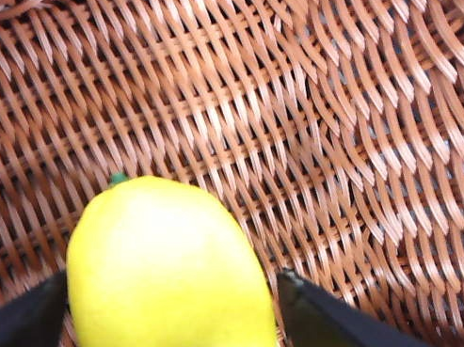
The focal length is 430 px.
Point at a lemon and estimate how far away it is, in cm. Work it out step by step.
Position in the image: (172, 300)
Endpoints: (69, 299), (271, 299)
Size in pixels = 271 - 69 = 202 px
Physical size ≈ 5.3 cm
Depth = focal length * physical size / size in pixels = 430 * 5.3 / 202 = 11.3 cm
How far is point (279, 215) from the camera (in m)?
0.164
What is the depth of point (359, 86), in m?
0.154
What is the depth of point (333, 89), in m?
0.158
